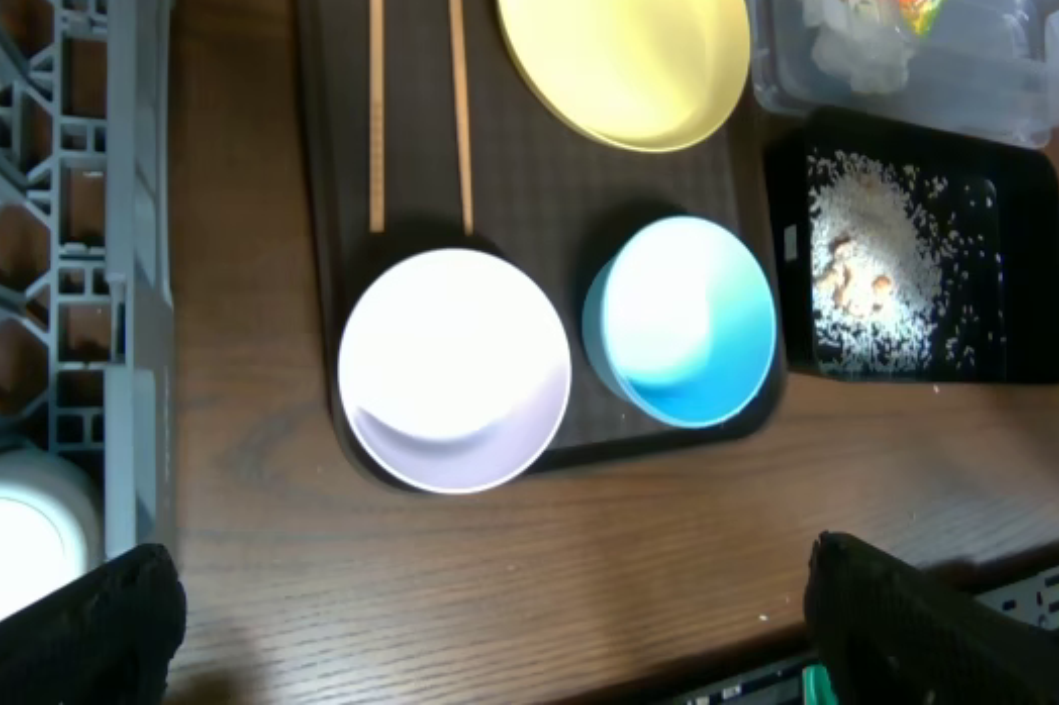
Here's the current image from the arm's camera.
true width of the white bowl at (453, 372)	12 cm.
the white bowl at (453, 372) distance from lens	36 cm.
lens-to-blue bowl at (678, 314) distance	41 cm.
